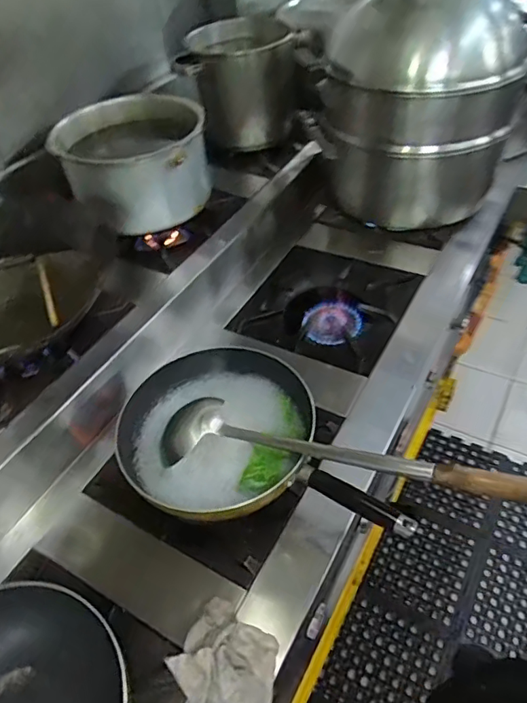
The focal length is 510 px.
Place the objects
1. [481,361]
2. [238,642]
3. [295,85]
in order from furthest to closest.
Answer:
1. [481,361]
2. [295,85]
3. [238,642]

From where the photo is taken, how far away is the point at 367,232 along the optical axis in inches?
47.15

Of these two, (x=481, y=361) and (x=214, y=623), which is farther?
(x=481, y=361)

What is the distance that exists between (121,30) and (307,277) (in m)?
0.80

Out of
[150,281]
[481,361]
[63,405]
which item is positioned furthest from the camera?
[481,361]

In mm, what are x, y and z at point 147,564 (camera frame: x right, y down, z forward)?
(-166, 305, 724)

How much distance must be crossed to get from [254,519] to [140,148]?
2.444ft

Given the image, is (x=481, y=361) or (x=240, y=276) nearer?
(x=240, y=276)

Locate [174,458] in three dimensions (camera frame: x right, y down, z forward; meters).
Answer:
(-0.127, 0.152, 0.718)

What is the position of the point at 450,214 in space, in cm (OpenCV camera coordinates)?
(43.6, -32.0, 119.1)

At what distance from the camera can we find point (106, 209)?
100.0 centimetres

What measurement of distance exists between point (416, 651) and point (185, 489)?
38.30 inches

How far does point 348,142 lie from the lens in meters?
1.04

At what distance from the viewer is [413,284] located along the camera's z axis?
107.4cm

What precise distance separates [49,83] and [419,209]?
998 millimetres

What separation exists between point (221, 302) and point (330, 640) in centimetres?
92.4

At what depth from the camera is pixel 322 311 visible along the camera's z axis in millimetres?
1090

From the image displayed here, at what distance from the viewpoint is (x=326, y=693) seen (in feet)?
4.07

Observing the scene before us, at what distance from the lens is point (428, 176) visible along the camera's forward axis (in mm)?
1075

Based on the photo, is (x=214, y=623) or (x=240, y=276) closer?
(x=214, y=623)

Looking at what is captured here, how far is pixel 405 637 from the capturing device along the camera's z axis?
4.337ft

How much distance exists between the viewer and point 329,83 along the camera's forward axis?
3.348 ft

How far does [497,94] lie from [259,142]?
59.6cm
